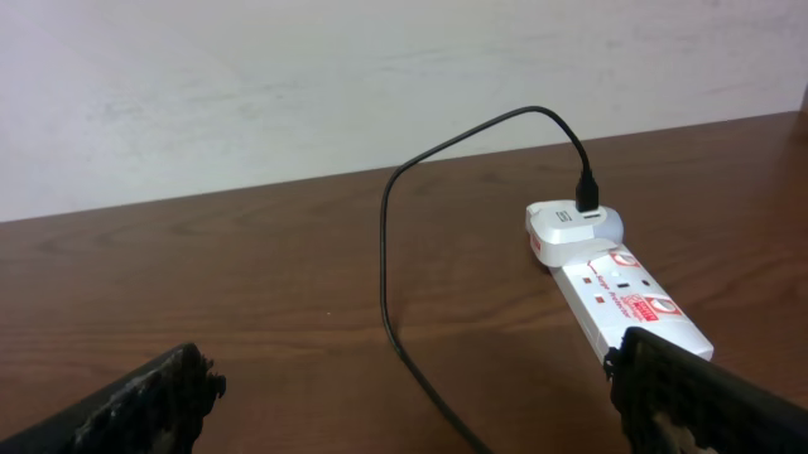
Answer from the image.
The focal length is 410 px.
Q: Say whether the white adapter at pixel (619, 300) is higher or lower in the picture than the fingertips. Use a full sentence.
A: The white adapter at pixel (619, 300) is higher in the picture.
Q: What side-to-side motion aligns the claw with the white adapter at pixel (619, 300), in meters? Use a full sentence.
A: Compared with the fingertips, the white adapter at pixel (619, 300) sits off to the side by 0.153 meters to the right.
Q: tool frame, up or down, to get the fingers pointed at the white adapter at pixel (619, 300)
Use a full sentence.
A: For pointing at the white adapter at pixel (619, 300), the required vertical shift in the end effector's frame is down.
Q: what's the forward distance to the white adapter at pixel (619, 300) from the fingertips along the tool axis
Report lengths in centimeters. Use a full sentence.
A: Counting only the direction the gripper points, the white adapter at pixel (619, 300) is ahead of the jaw tips by 16.9 centimeters.
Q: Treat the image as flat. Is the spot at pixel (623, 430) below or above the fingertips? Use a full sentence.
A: In the image, the spot at pixel (623, 430) is below the fingertips.
